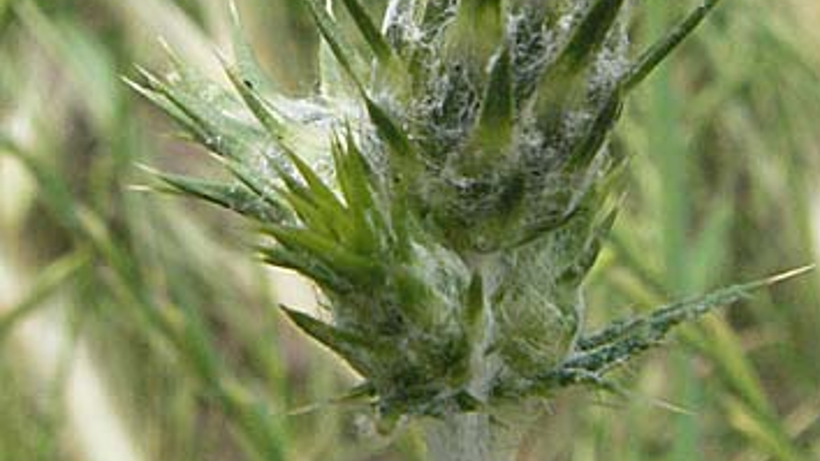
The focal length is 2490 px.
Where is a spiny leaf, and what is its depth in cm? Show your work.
Position in the image: (642, 334)
Edges: (529, 388), (807, 267)
Apparent size = √((807 - 529)² + (388 - 267)²) = 303 px
True size ≈ 1.4 cm
Distance = focal length · true size / apparent size = 2490 · 1.4 / 303 = 11.5 cm
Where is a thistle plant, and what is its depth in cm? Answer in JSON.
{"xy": [489, 68], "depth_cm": 11.7}
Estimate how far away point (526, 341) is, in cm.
11.8
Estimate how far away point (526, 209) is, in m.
0.12
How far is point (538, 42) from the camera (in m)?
0.12
